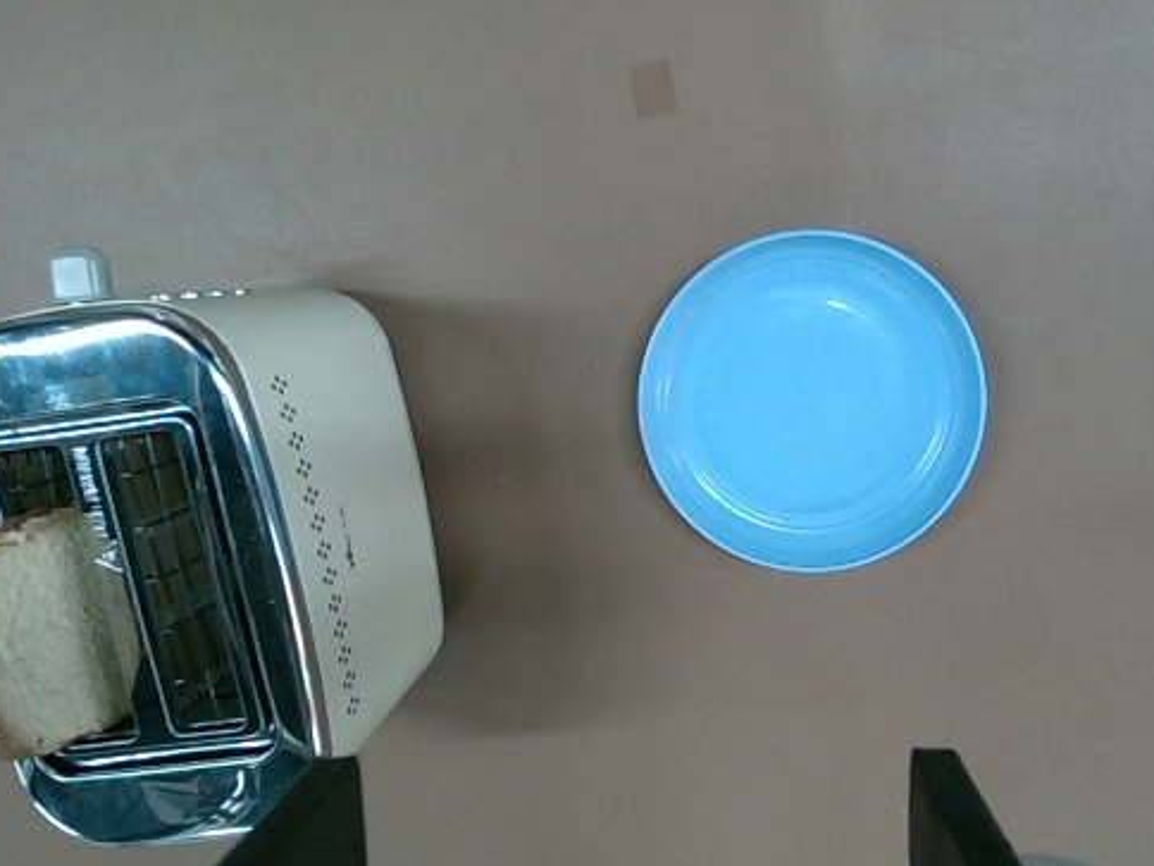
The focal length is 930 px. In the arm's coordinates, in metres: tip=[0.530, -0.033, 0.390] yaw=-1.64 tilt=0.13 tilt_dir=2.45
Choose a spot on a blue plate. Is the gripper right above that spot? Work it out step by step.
Blue plate: at (814, 370)
Where the gripper would land: (733, 401)
Error right in the image ≈ 0.048 m
Error up in the image ≈ 0.017 m
Image right, in the arm's axes = (cos(yaw), sin(yaw)) = (cos(-1.64), sin(-1.64)) = (-0.069, -0.998)
Image up, in the arm's axes = (-sin(yaw), cos(yaw)) = (0.998, -0.069)
Move = error right * image right + error up * image up = 0.048 * (-0.069, -0.998) + 0.017 * (0.998, -0.069) = (0.014, -0.049) m
New position = tip + move = (0.530, -0.033) + (0.014, -0.049) = (0.544, -0.082) m
Distance to move = sqrt(0.014^2 + (-0.049)^2) = 0.051 m
Lined up (within 0.02 m)? 0.051 >= 0.02, so no
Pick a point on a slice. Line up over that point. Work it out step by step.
Slice: at (34, 633)
Where the gripper would land: (733, 401)
Error right in the image ≈ -0.290 m
Error up in the image ≈ -0.065 m
Image right, in the arm's axes = (cos(yaw), sin(yaw)) = (cos(-1.64), sin(-1.64)) = (-0.069, -0.998)
Image up, in the arm's axes = (-sin(yaw), cos(yaw)) = (0.998, -0.069)
Move = error right * image right + error up * image up = -0.290 * (-0.069, -0.998) + (-0.065) * (0.998, -0.069) = (-0.045, 0.294) m
New position = tip + move = (0.530, -0.033) + (-0.045, 0.294) = (0.485, 0.261) m
Distance to move = sqrt((-0.045)^2 + 0.294^2) = 0.297 m
Lined up before the move (within 0.02 m)? 0.297 >= 0.02, so no
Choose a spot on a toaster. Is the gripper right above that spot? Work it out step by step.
Toaster: at (225, 430)
Where the gripper would land: (733, 401)
Error right in the image ≈ -0.208 m
Error up in the image ≈ 0.018 m, after correcting for the viewing angle (in raw pixels, the point is below the landing spot)
Image right, in the arm's axes = (cos(yaw), sin(yaw)) = (cos(-1.64), sin(-1.64)) = (-0.069, -0.998)
Image up, in the arm's axes = (-sin(yaw), cos(yaw)) = (0.998, -0.069)
Move = error right * image right + error up * image up = -0.208 * (-0.069, -0.998) + 0.018 * (0.998, -0.069) = (0.032, 0.206) m
New position = tip + move = (0.530, -0.033) + (0.032, 0.206) = (0.562, 0.173) m
Distance to move = sqrt(0.032^2 + 0.206^2) = 0.208 m
Lined up (within 0.02 m)? 0.208 >= 0.02, so no
